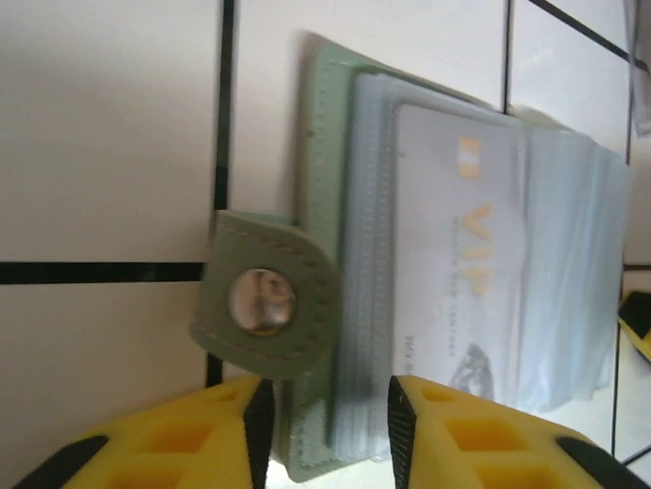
The point at x=362, y=387 appears at a camera distance of 10.4 cm.
The point at x=505, y=136 has a depth from the camera of 13.7 cm.
Along the camera's viewing axis, the point at x=520, y=71 is 14.5 cm out.
The distance from the camera to the point at x=463, y=277 is 12.3 cm.
Along the camera's viewing axis, the point at x=27, y=434 is 7.2 cm out.
